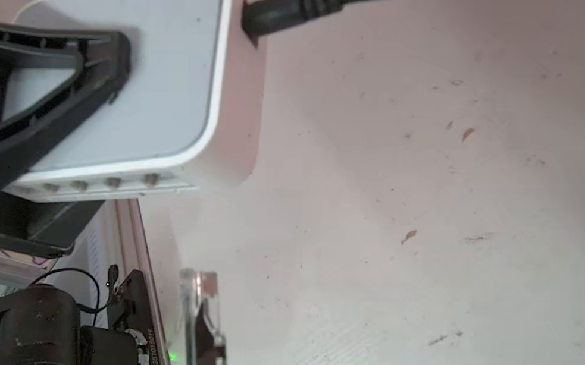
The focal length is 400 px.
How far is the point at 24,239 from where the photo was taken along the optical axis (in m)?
0.134

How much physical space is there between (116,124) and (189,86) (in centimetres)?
2.4

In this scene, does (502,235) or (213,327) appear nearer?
(213,327)

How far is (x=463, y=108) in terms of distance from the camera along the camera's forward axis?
0.269m

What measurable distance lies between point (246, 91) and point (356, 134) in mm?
215

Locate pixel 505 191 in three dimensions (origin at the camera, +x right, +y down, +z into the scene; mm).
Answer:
(106, 5, 238)

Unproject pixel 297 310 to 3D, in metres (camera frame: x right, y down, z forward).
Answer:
(0.001, 0.086, 0.289)

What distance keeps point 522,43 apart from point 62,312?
1.221ft

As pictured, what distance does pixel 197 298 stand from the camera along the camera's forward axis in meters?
0.089

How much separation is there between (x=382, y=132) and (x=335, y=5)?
0.203m

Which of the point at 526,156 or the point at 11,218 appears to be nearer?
the point at 11,218

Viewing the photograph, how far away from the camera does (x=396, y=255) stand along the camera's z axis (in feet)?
0.856

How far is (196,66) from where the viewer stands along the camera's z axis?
96 millimetres

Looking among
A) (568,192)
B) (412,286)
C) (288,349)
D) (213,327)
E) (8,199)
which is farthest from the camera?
(288,349)

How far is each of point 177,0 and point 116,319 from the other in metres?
0.391

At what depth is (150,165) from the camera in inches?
3.63

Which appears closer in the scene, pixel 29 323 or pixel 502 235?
pixel 502 235

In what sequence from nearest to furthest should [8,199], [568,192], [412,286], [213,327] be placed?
[213,327] → [8,199] → [568,192] → [412,286]

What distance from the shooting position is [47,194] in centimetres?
12.3

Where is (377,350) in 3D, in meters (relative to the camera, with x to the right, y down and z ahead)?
(0.046, 0.093, 0.246)

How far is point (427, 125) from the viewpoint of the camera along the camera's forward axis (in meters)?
0.279

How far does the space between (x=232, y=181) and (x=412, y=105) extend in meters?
0.214

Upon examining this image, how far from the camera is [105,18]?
115 mm
